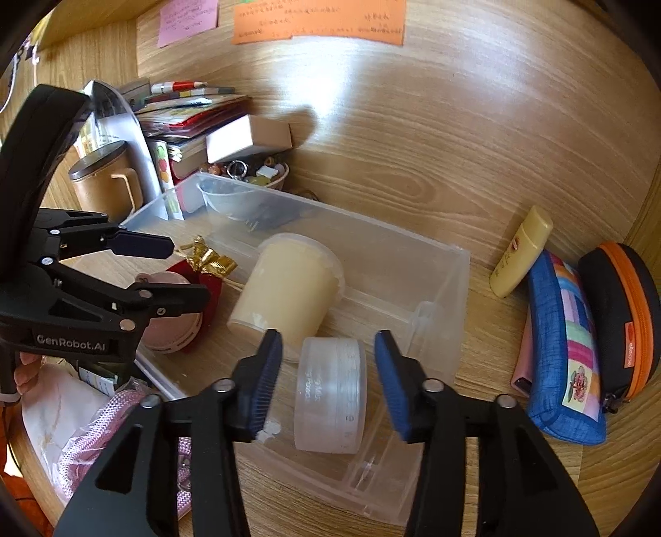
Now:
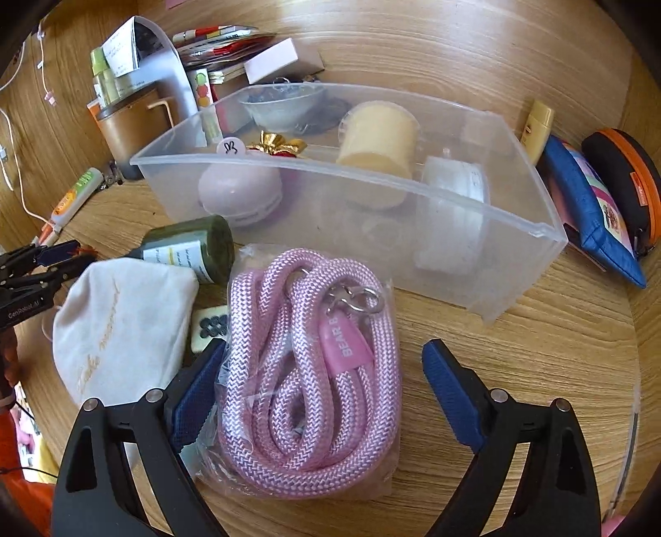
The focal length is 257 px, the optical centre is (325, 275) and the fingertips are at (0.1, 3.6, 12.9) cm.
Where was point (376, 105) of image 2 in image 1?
[288, 244]
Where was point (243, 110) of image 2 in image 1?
[199, 193]
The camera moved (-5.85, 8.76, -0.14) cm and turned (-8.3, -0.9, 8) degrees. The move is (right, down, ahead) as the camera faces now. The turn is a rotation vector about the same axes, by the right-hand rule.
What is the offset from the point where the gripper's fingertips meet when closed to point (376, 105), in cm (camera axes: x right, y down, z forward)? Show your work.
Match in image 1: (288, 244)
Lens distortion: too large to triangulate
Depth ~ 16.1 cm
Right of the camera ~ 3.9 cm
Down from the camera ~ -12.8 cm
From the fingertips = (right, down, depth) - fingertips = (3.9, -12.8, 16.1) - (0.1, 3.6, 12.9) = (3.8, -16.4, 3.2) cm
Between the fingers? no
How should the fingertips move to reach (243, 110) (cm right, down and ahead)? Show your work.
Match in image 1: (199, 193)
Lens distortion: too large to triangulate
Depth ~ 23.4 cm
Right of the camera ~ -9.2 cm
Down from the camera ~ -18.5 cm
From the fingertips = (right, down, depth) - fingertips = (-9.2, -18.5, 23.4) - (0.1, 3.6, 12.9) = (-9.3, -22.1, 10.5) cm
Between the fingers? no
